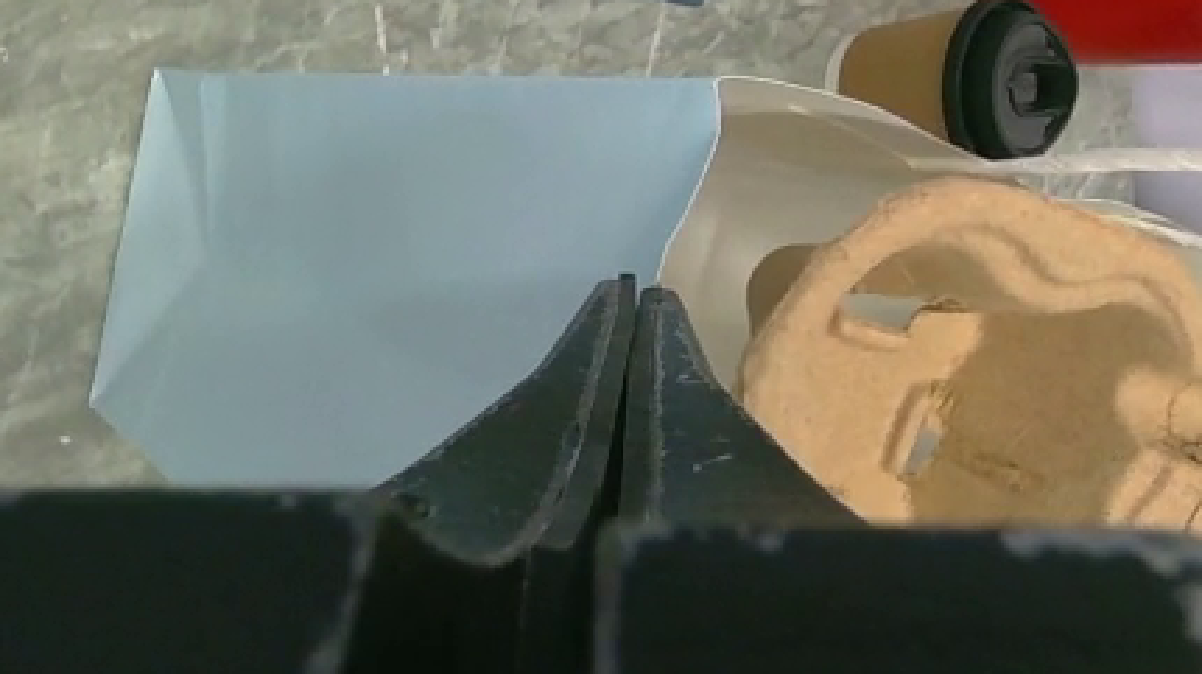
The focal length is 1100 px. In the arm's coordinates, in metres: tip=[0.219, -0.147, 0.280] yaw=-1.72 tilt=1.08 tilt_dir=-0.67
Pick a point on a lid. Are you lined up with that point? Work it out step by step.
Lid: pixel (1007, 71)
Going straight down, the gripper lands at: (87, 220)
Error right in the image ~ 0.360 m
Error up in the image ~ 0.066 m
Image right, in the arm's axes = (cos(yaw), sin(yaw)) = (cos(-1.72), sin(-1.72)) = (-0.149, -0.989)
Image up, in the arm's axes = (-sin(yaw), cos(yaw)) = (0.989, -0.149)
Move = error right * image right + error up * image up = 0.360 * (-0.149, -0.989) + 0.066 * (0.989, -0.149) = (0.012, -0.366) m
Target = tip + move = (0.219, -0.147) + (0.012, -0.366) = (0.231, -0.513) m
Length of the move = sqrt(0.012**2 + (-0.366)**2) = 0.366 m
Lined up (within 0.02 m)? 0.366 >= 0.02, so no
